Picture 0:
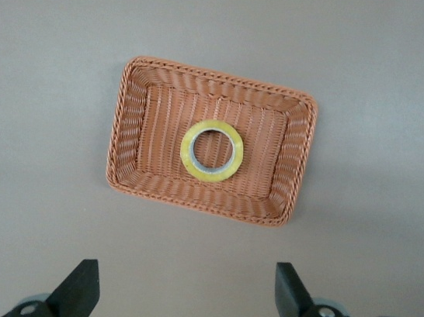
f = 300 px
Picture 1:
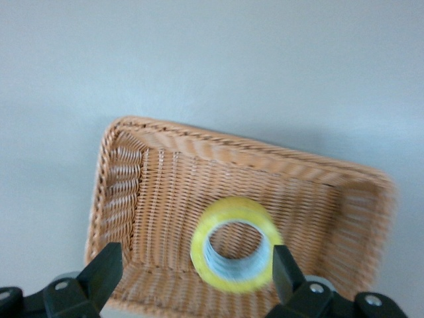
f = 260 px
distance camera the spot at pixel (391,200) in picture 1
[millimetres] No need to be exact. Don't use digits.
Two hundred ninety millimetres.
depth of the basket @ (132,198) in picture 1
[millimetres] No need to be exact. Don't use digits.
Three hundred sixty millimetres.
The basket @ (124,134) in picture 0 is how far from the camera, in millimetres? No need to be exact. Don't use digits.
Five hundred fifty-five millimetres.
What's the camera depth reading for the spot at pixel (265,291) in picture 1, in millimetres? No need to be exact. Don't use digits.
Three hundred seventy-eight millimetres.
